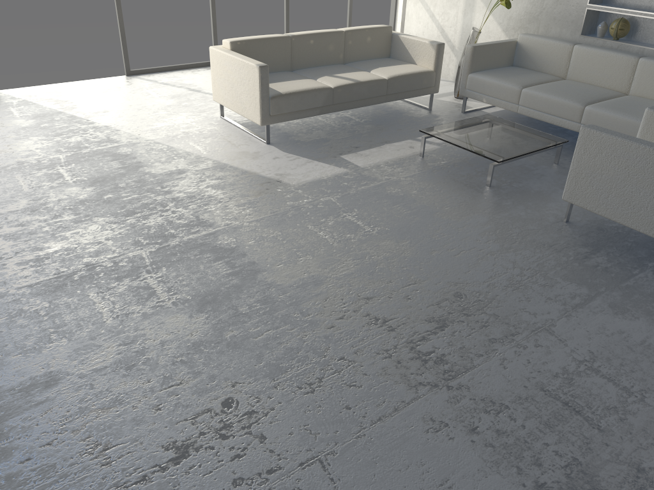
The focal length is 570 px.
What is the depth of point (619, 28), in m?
4.71
